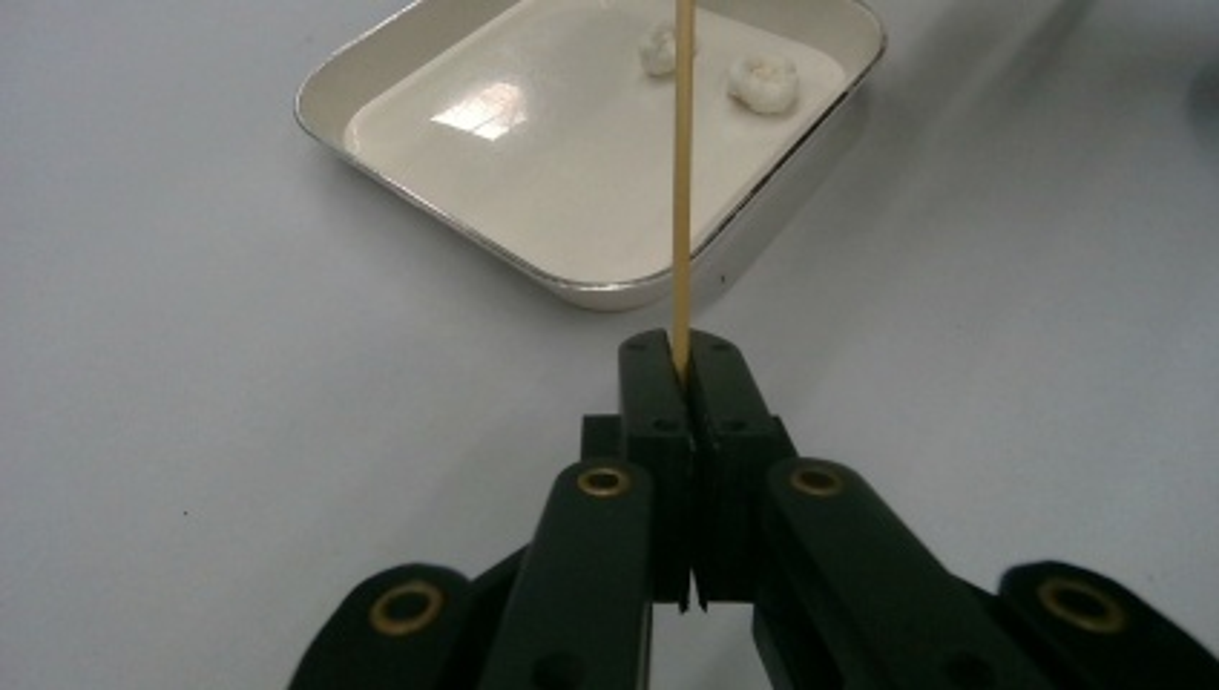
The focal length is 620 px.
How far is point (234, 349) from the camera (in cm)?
16.6
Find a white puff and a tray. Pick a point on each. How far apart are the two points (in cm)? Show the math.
White puff: pixel (763, 79), depth ≈ 19.3 cm
Tray: pixel (493, 104), depth ≈ 21.4 cm
Offset across the image ≈ 8.8 cm
Depth offset = 21.4 - 19.3 = 2.1 cm
Distance = √(offset across the image² + depth offset²) = √(8.8² + 2.1²) = 9.0 cm
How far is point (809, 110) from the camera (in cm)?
19.9
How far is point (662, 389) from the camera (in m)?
0.088
